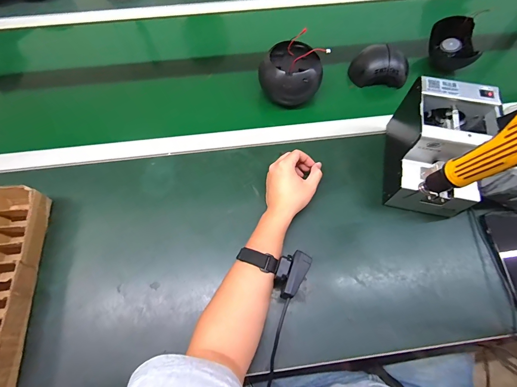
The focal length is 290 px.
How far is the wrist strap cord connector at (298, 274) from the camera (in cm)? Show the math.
Edges: (301, 251), (285, 299)
True size: about 7.6 cm
Size in the image = sqrt((301 - 285)^2 + (299 - 251)^2) = 51 px
Depth = focal length * true size / size in the image = 290 * 7.6 / 51 = 43.2 cm
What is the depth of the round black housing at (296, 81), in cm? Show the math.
Edges: (289, 40), (289, 107)
True size: about 14.5 cm
Size in the image = 107 - 40 = 67 px
Depth = focal length * true size / size in the image = 290 * 14.5 / 67 = 62.8 cm
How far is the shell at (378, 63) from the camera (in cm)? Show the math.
Edges: (348, 68), (409, 68)
True size: about 13.8 cm
Size in the image = 409 - 348 = 61 px
Depth = focal length * true size / size in the image = 290 * 13.8 / 61 = 65.6 cm
